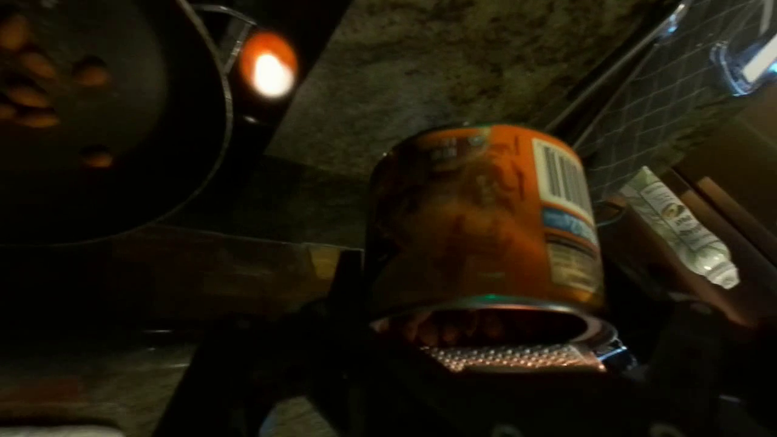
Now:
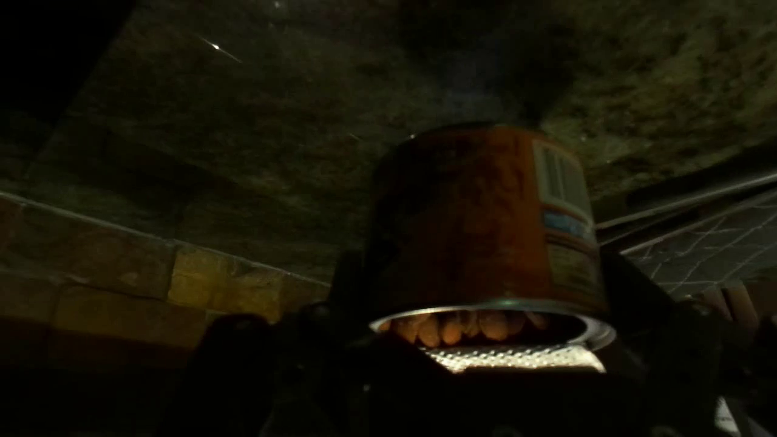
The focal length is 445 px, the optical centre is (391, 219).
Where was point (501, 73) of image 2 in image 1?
[470, 52]
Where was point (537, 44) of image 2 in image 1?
[482, 31]
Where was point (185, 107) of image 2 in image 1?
[319, 130]
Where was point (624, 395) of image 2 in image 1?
on the gripper
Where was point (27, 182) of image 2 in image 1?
[228, 219]
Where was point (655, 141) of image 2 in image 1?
[564, 63]
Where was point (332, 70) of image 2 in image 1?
[390, 80]
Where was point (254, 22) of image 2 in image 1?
[353, 67]
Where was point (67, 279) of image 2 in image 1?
[263, 274]
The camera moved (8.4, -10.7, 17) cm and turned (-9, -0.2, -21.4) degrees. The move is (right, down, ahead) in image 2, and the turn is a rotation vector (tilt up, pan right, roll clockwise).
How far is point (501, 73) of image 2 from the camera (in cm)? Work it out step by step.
Match in image 1: (470, 52)
Lens distortion: small
Corrected for the turn = (470, 52) rotated by (9, 0.2, 21.4) degrees = (550, 13)
Disparity in y = 13 - 73 = -60 px
Pixels from centre = 13 - 219 = -206 px
Depth = (focal length · move down - pixels from centre · move ahead) / disparity = (445 · (-10.7) - (-206) · 17) / (-60) = (-4761.5 - (-3502)) / (-60) = -1259.5 / (-60) = 21.0 cm
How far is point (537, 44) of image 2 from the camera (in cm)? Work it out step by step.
Match in image 1: (482, 31)
Lens distortion: small
Corrected for the turn = (482, 31) rotated by (9, 0.2, 21.4) degrees = (571, -4)
Disparity in y = -4 - 44 = -48 px
Pixels from centre = -4 - 219 = -223 px
Depth = (focal length · move down - pixels from centre · move ahead) / disparity = (445 · (-10.7) - (-223) · 17) / (-48) = (-4761.5 - (-3791)) / (-48) = -970.5 / (-48) = 20.2 cm
